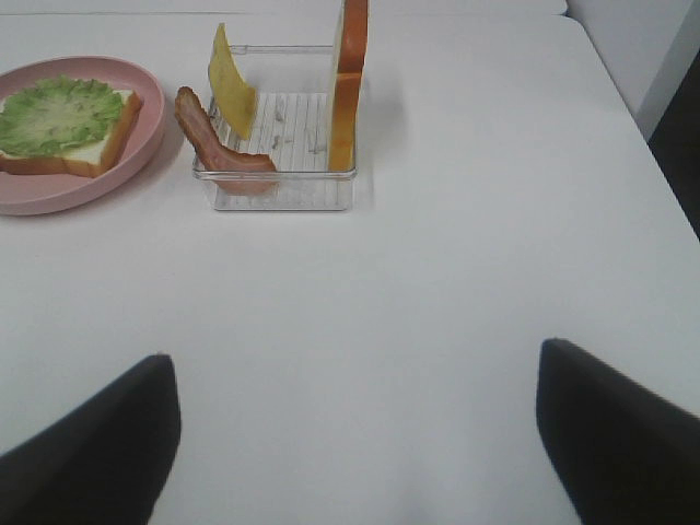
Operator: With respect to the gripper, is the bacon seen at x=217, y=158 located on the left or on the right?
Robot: left
